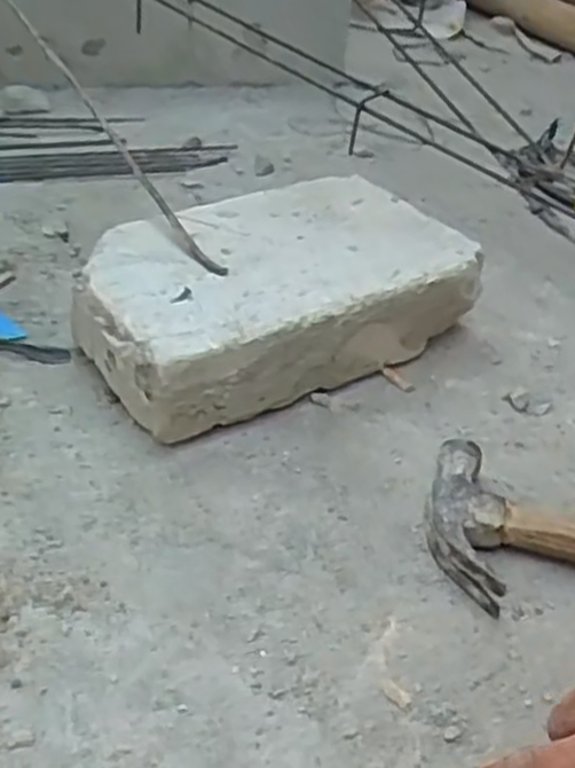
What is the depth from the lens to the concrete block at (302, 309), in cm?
69.2
